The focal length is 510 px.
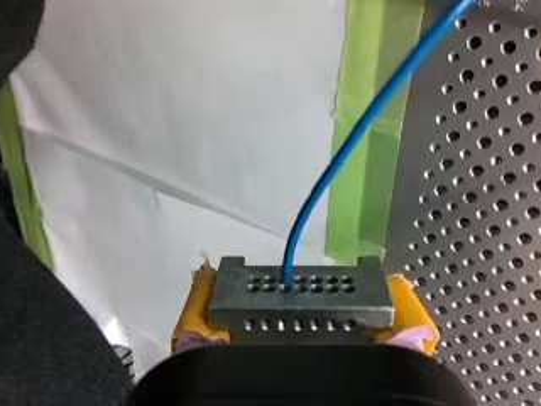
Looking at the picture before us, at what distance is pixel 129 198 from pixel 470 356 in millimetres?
356

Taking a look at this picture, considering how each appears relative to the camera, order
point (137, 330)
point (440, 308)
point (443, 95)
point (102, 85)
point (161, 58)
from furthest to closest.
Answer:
point (137, 330)
point (102, 85)
point (161, 58)
point (440, 308)
point (443, 95)

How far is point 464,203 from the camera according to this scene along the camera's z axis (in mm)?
349

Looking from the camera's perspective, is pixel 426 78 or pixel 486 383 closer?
pixel 426 78

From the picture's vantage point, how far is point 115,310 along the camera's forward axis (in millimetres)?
670

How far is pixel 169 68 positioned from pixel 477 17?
9.74 inches

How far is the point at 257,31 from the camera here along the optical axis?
37.9 cm

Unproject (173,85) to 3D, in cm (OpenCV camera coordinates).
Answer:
(-8.3, -10.0, 44.3)

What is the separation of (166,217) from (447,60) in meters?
0.309

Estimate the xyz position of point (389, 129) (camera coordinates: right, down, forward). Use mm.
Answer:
(84, -52, 355)

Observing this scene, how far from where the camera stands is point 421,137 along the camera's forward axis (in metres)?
0.346

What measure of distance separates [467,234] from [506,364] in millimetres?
113

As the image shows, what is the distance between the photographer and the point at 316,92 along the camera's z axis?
37.3cm

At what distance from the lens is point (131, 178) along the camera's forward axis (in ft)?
1.699

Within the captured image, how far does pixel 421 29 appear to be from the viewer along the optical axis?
0.319 m

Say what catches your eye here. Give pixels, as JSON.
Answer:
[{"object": "connector", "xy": [301, 293]}]

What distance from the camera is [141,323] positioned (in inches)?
25.69

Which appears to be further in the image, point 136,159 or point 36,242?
point 36,242
